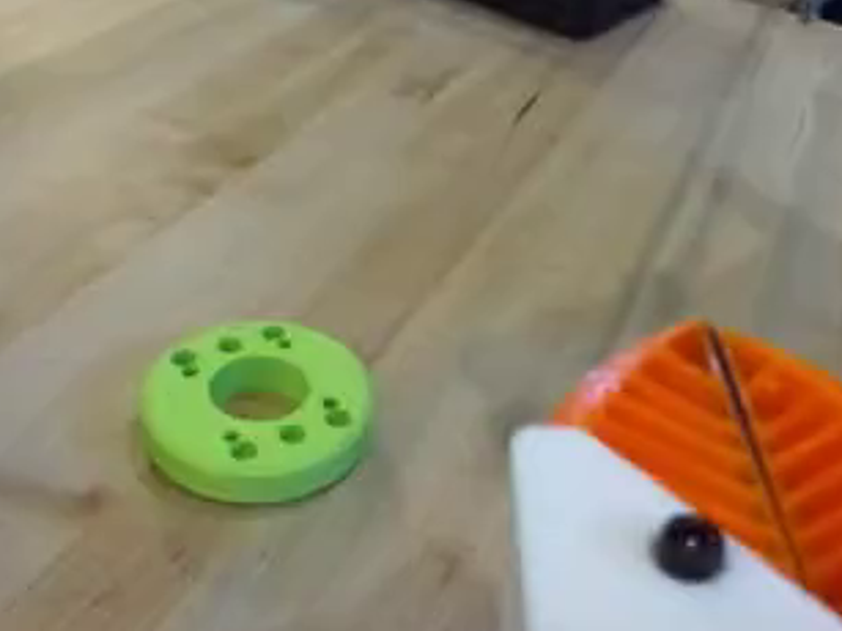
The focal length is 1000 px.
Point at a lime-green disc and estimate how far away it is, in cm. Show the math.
Pixel: (253, 390)
Edges: (141, 412), (368, 412)
Size in pixels = 368 - 141 = 227 px
Physical size: about 8.4 cm
Depth = focal length * physical size / size in pixels = 1000 * 8.4 / 227 = 37.0 cm
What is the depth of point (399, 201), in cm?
55.4
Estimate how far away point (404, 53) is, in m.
0.722
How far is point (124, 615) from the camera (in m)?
0.322
